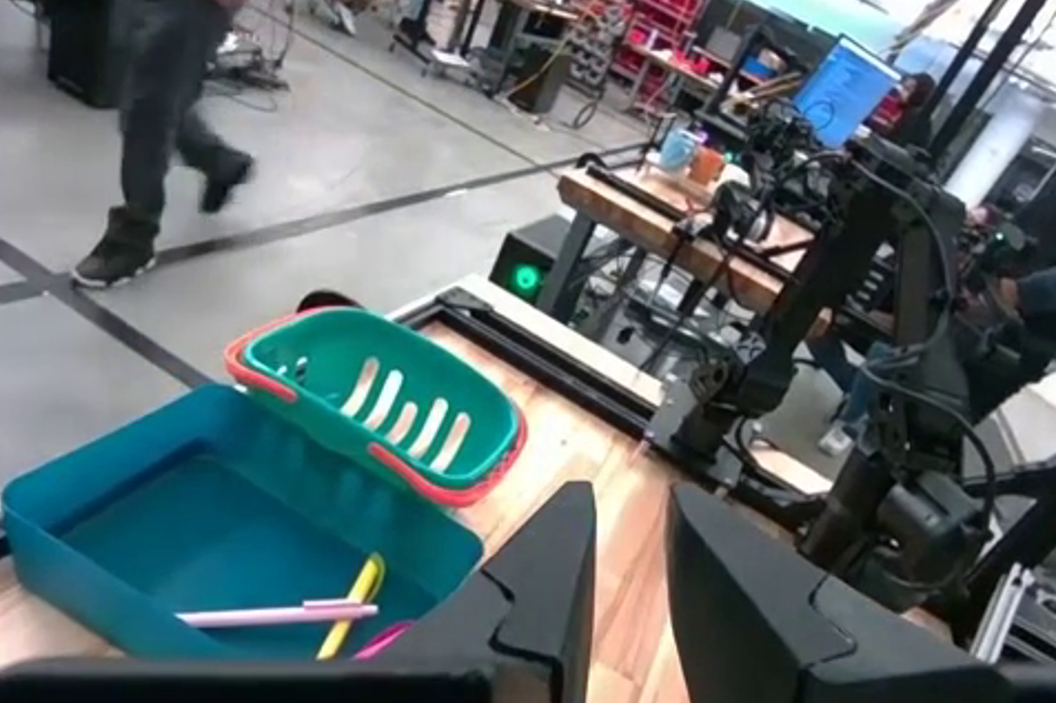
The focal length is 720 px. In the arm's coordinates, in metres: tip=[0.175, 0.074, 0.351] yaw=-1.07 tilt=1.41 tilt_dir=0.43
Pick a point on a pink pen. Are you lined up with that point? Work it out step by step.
Pink pen: at (267, 617)
Where the gripper would land if lowered vertically: below the image
Offset right in the image ≈ -0.084 m
Offset up in the image ≈ 0.249 m
Image right, in the arm's axes = (cos(yaw), sin(yaw)) = (cos(-1.07), sin(-1.07)) = (0.480, -0.877)
Image up, in the arm's axes = (-sin(yaw), cos(yaw)) = (0.877, 0.480)
Move = offset right * image right + offset up * image up = -0.084 * (0.480, -0.877) + 0.249 * (0.877, 0.480) = (0.178, 0.193) m
Goal = tip + move = (0.175, 0.074) + (0.178, 0.193) = (0.353, 0.267) m
Length of the move = sqrt(0.178^2 + 0.193^2) = 0.263 m
Lined up (within 0.02 m)? 0.263 >= 0.02, so no
